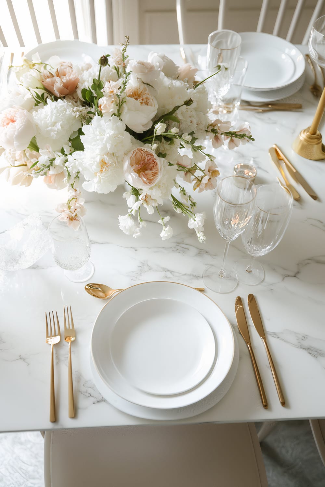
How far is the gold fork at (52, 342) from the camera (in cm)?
75.0
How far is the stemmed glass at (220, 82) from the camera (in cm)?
115.3
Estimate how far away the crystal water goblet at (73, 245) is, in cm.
82.9
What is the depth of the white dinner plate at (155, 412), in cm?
68.8
